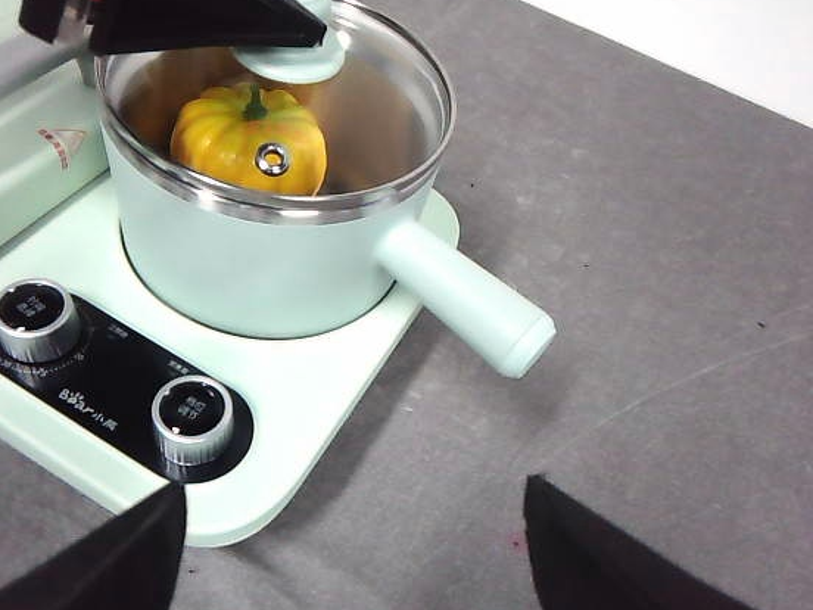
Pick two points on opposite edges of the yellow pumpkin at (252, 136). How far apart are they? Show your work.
True span: about 7.7 cm
Edges: (175, 122), (325, 149)
Apparent span = sqrt((325 - 175)^2 + (149 - 122)^2) = 152 px
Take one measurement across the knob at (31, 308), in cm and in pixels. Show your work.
True span: about 3.8 cm
Edges: (20, 280), (51, 360)
Apparent span = sqrt((51 - 20)^2 + (360 - 280)^2) = 86 px
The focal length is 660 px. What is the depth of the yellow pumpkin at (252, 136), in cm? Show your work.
Distance = focal length * true span / apparent span = 660 * 7.7 / 152 = 33.4 cm
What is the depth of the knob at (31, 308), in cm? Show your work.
Distance = focal length * true span / apparent span = 660 * 3.8 / 86 = 29.2 cm
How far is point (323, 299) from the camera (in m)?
0.310
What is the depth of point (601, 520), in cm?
10.3
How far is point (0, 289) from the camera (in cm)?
31.5
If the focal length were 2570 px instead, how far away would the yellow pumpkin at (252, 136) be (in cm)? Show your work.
Distance = focal length * true span / apparent span = 2570 * 7.7 / 152 = 130.2 cm
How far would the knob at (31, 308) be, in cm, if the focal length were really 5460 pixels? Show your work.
Distance = focal length * true span / apparent span = 5460 * 3.8 / 86 = 241.3 cm
